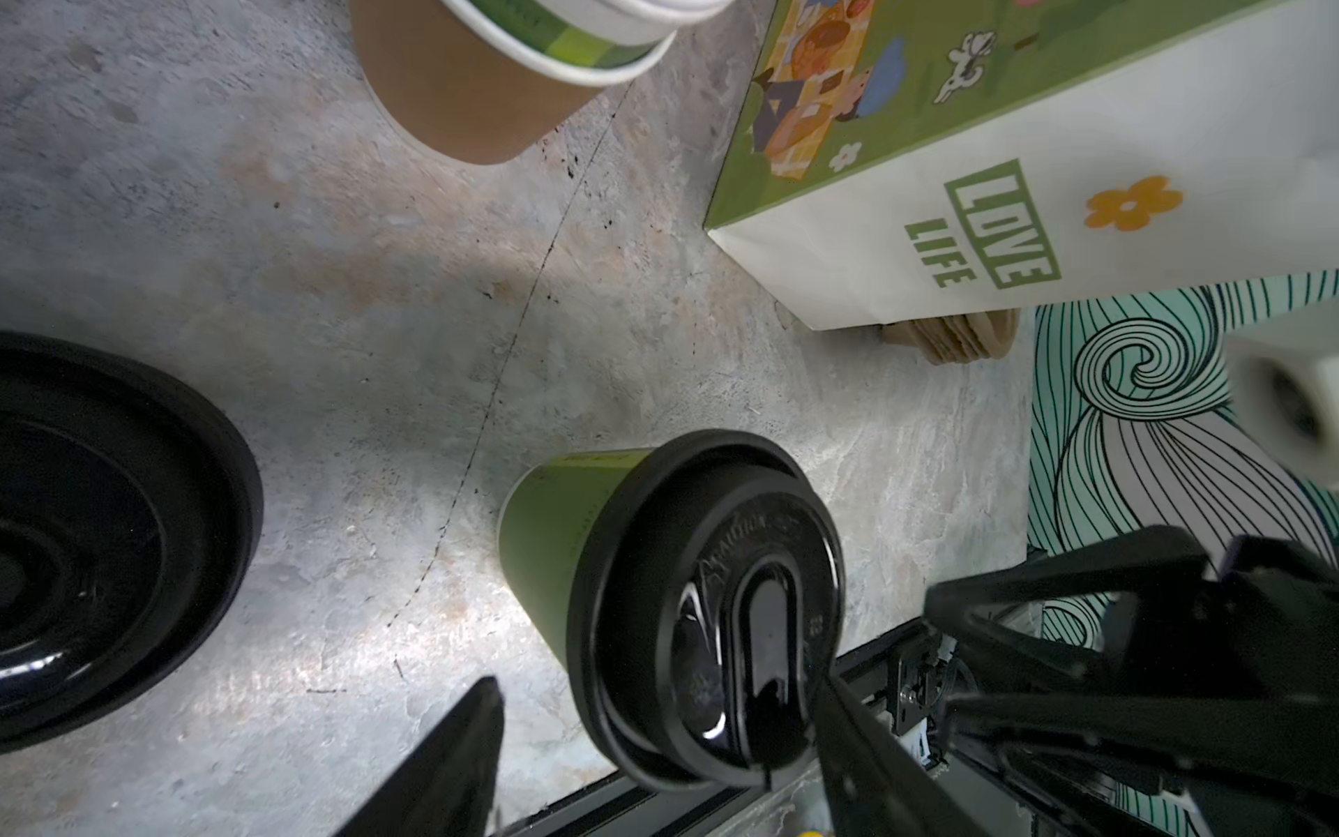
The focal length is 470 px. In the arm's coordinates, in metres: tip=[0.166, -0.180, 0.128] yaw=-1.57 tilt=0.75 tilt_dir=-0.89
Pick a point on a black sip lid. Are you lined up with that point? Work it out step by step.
Black sip lid: pixel (713, 615)
Where the gripper would land if it went straight down: (635, 686)
Offset right in the image ~ 0.018 m
Offset up in the image ~ 0.011 m
Image right, in the arm's axes = (cos(yaw), sin(yaw)) = (cos(-1.57), sin(-1.57)) = (0.001, -1.000)
Image up, in the arm's axes = (-sin(yaw), cos(yaw)) = (1.000, 0.001)
Move = offset right * image right + offset up * image up = 0.018 * (0.001, -1.000) + 0.011 * (1.000, 0.001) = (0.011, -0.018) m
New position = tip + move = (0.166, -0.180) + (0.011, -0.018) = (0.177, -0.198) m
Distance to move = sqrt(0.011**2 + (-0.018)**2) = 0.021 m
Lined up (within 0.02 m)? 0.021 >= 0.02, so no
